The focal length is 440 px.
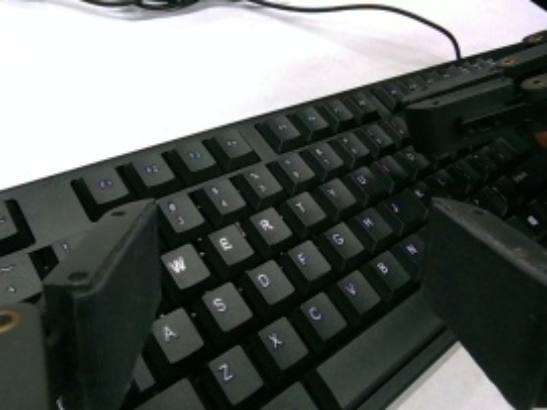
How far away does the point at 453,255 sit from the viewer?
0.091 m

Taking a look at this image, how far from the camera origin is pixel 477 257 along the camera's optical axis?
0.083 m

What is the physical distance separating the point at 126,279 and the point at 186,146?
10.6cm

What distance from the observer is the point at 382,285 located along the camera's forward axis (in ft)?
0.563

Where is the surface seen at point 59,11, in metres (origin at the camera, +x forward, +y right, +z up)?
(0.243, -0.122, 0.111)

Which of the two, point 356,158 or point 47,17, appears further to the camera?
point 47,17

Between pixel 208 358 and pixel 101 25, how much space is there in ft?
0.668

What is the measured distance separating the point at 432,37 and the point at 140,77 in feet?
0.838

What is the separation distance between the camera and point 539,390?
0.071 m

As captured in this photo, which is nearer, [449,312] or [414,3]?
[449,312]

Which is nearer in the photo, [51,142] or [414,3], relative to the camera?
[51,142]

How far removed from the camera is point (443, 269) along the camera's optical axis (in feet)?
0.313

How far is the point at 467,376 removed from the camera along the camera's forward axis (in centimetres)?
18.1

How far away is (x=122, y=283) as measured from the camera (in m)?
0.078

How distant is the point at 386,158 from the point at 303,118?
0.147 ft

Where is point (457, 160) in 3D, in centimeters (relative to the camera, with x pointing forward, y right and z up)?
(23.9, 9.9, 2.4)

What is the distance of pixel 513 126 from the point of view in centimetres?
18.0
